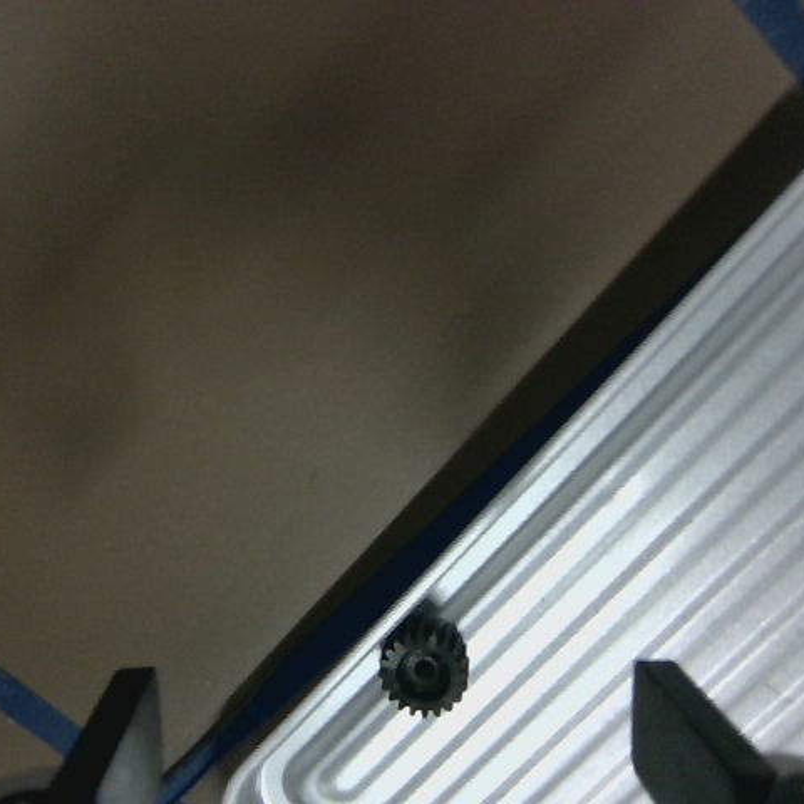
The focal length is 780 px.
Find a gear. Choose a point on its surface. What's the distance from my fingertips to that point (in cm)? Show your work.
Where the fingertips would meet: at (390, 682), depth ≈ 16.0 cm
Gear: at (424, 657), depth ≈ 18.8 cm
Forward = object depth − fingertip depth = 18.8 − 16.0 = 2.8 cm
Right of the fingertips ≈ 1.0 cm
Down from the fingertips ≈ 0.4 cm
Straight-line distance = √(forward² + right² + down²) = √(2.8² + 1.0² + 0.4²) = 3.0 cm
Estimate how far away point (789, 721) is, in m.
0.209
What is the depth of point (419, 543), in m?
0.195
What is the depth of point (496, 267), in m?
0.179
